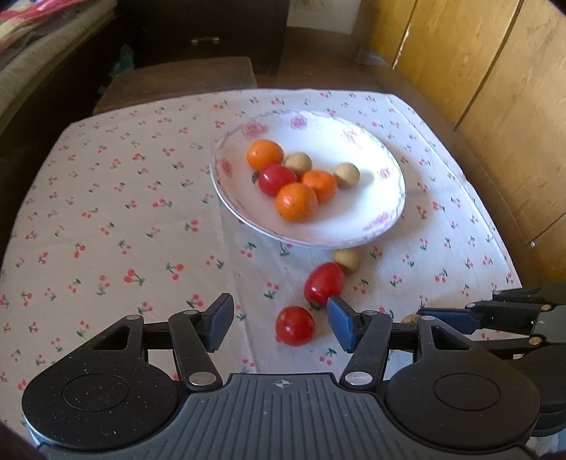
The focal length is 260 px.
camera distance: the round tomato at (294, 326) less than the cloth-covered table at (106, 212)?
yes
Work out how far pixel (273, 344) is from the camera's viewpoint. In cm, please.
18.5 cm
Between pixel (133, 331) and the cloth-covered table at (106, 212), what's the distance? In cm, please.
19.9 cm
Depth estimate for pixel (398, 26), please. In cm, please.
73.3 cm
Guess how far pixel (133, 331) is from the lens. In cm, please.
7.8 cm
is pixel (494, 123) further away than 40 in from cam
no
